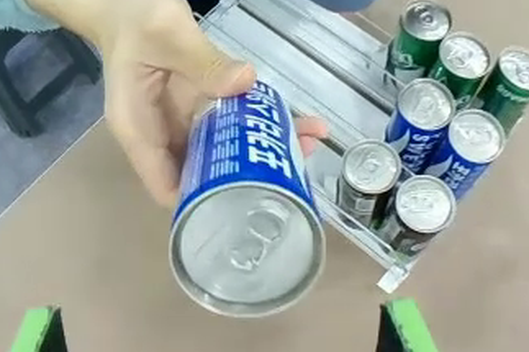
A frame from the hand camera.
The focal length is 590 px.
Imagine sliding the blue can at pixel (x=474, y=143) to where the green can at pixel (x=423, y=20) is: how far left/right, up/down and forward/back does it go, by the camera's axes?
Left by 0.025 m, up by 0.118 m, forward by 0.060 m
Quick check: is the green can at pixel (x=423, y=20) too wide for fingers that open to 0.017 m?
Yes
